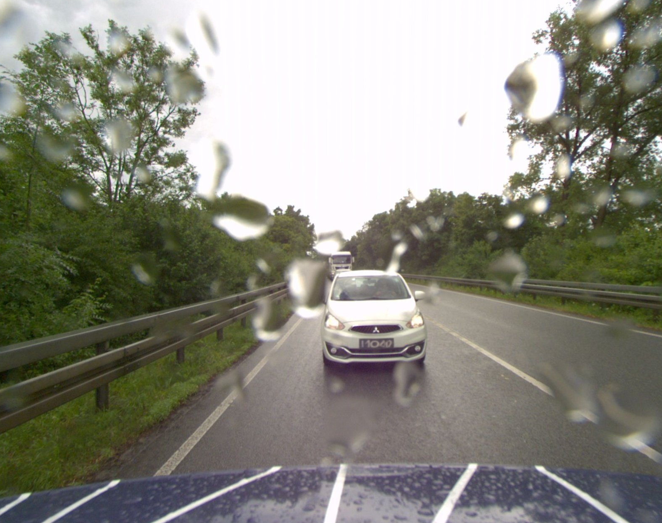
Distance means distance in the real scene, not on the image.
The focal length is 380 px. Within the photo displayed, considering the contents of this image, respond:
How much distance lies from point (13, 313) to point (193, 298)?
18.6 feet

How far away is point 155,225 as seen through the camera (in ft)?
34.2

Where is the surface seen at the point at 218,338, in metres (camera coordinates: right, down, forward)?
(-2.39, 1.65, 8.16)

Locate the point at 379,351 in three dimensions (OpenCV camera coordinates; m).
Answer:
(0.71, 1.31, 5.45)

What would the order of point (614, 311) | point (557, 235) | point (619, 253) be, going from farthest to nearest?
1. point (557, 235)
2. point (619, 253)
3. point (614, 311)

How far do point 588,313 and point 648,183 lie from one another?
2791 centimetres

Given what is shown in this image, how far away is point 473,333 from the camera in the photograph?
9019 mm

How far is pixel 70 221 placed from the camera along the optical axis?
28.6ft

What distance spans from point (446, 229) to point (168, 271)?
37688 millimetres

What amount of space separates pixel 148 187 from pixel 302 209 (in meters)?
46.0

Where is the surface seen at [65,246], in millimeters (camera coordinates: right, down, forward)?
(-5150, -280, 7613)

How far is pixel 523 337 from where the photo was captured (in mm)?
8319

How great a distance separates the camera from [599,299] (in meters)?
10.6

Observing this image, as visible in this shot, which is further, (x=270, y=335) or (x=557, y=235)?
(x=557, y=235)

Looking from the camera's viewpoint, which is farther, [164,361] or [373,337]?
[373,337]

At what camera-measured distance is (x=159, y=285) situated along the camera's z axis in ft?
34.3

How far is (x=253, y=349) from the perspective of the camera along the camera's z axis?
25.3ft

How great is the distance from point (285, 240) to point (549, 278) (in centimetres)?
4160

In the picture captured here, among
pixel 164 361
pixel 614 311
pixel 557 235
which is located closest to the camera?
pixel 164 361

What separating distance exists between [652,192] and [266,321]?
34040 millimetres

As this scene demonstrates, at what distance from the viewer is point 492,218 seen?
32.3 meters

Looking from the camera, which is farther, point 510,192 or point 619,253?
point 510,192

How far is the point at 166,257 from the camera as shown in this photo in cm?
1118
